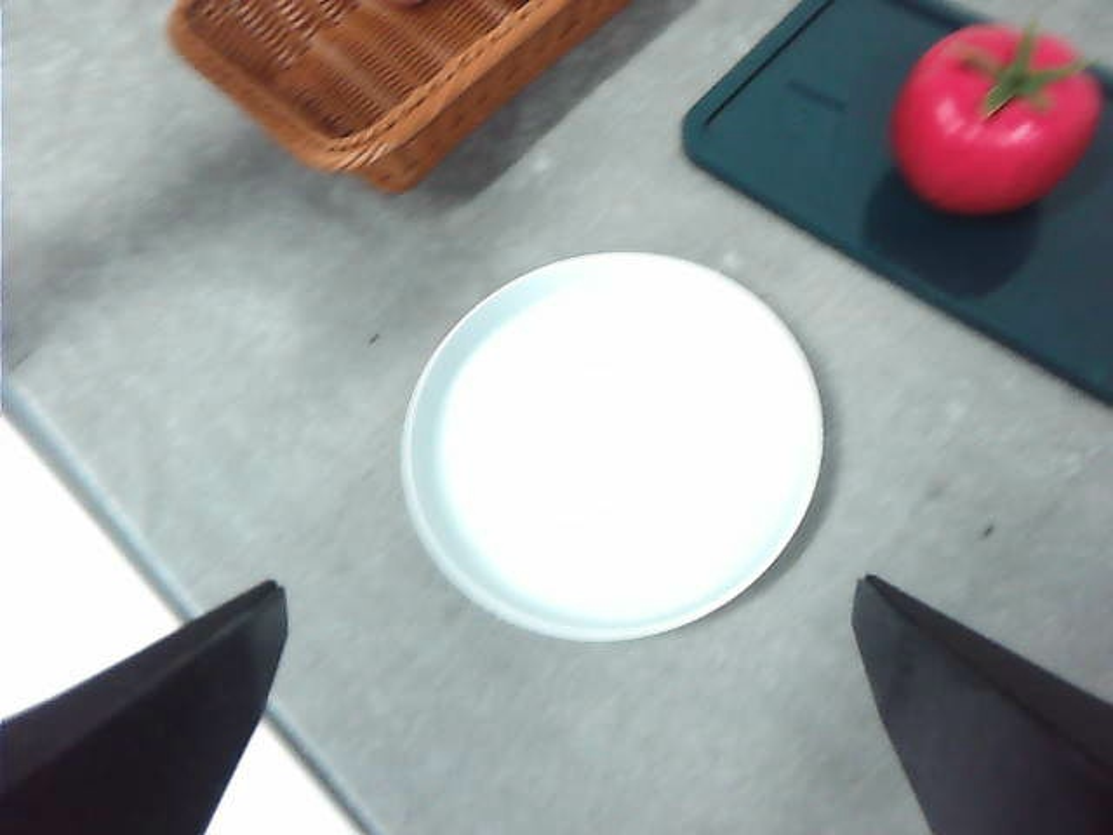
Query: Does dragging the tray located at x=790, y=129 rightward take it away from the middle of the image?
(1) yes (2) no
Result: (1) yes
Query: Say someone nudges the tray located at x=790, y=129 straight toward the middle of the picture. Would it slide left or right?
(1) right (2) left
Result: (2) left
